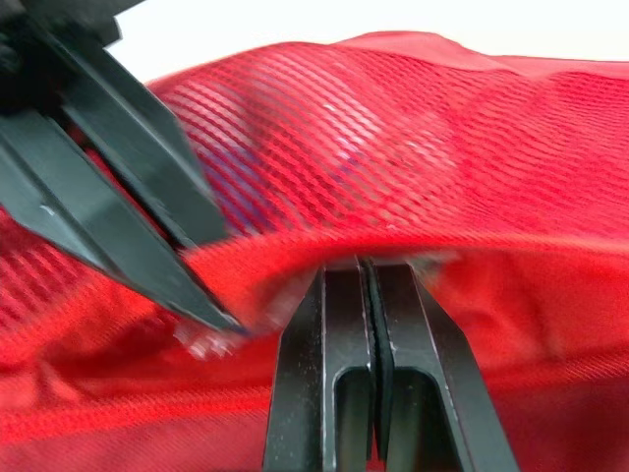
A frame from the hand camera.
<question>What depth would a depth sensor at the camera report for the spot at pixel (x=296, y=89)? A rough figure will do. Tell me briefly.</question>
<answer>Maybe 10 centimeters.</answer>
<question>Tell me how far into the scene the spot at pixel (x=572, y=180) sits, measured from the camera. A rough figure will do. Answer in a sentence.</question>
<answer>The spot at pixel (x=572, y=180) sits about 10 centimeters away.</answer>
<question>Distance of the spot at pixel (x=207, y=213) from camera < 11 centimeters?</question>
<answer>yes</answer>
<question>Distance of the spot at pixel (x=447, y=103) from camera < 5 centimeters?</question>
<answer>no</answer>
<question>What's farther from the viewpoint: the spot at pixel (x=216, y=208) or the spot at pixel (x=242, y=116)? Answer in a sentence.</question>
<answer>The spot at pixel (x=242, y=116) sits farther back.</answer>
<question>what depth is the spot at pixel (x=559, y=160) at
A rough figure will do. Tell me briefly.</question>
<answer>Estimated at 10 centimeters.</answer>
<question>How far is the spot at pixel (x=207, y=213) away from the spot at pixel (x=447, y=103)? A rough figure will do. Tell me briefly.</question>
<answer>Estimated: 7 centimeters.</answer>
